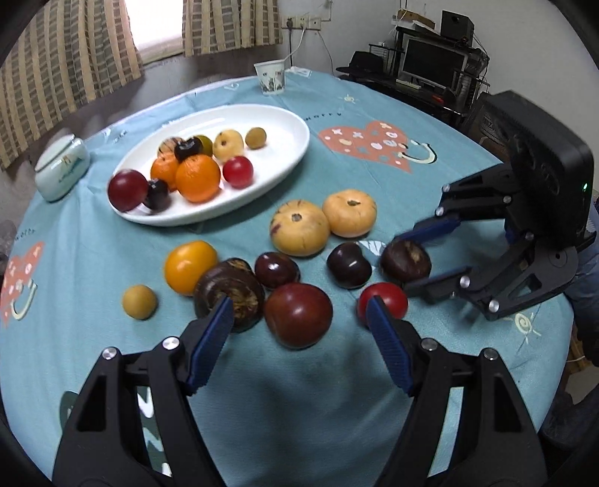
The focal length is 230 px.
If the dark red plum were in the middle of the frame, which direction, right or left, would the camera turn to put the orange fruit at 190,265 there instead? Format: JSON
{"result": "left"}
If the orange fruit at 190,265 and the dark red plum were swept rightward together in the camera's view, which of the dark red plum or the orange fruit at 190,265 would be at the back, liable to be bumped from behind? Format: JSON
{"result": "the orange fruit"}
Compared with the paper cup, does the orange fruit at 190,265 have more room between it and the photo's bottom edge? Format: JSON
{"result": "no"}
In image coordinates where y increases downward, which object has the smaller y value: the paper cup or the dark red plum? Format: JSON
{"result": "the paper cup"}
